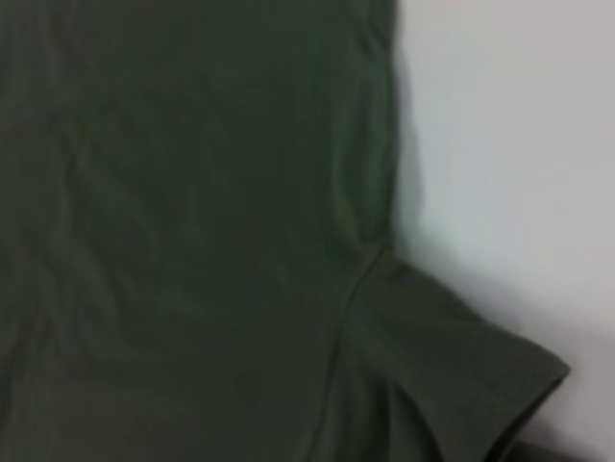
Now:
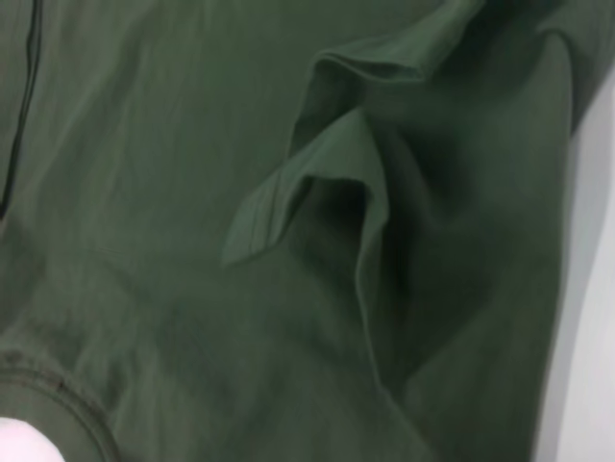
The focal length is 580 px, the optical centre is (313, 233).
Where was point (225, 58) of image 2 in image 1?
[87, 376]
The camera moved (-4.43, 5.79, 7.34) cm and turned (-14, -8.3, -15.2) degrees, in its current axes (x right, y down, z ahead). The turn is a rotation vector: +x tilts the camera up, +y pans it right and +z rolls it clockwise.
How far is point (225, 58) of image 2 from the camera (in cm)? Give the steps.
Same point in image 1: (87, 376)
Lens distortion: small
Without the rotation = (87, 376) rotated by (14, 8.3, 15.2) degrees = (172, 181)
Parallax in y = 181 − 58 = 123 px
Pixels from centre = 181 − 233 = -52 px
Depth = (focal length × move down − pixels from centre × move ahead) ÷ parallax = (580 × 5.79 − (-52) × 7.34) ÷ 123 = (3358.2 − (-381.68)) ÷ 123 = 3739.88 ÷ 123 = 30.4 cm
